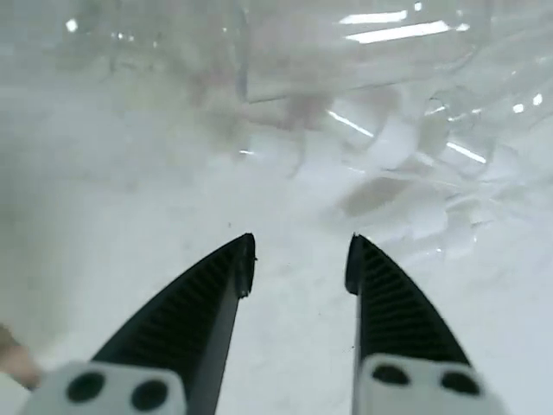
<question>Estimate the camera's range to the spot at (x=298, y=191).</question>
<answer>around 195 mm</answer>
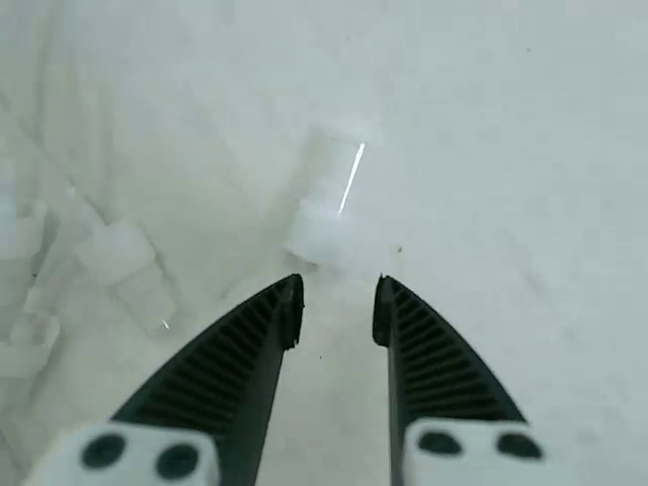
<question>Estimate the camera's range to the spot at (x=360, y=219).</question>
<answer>around 168 mm</answer>
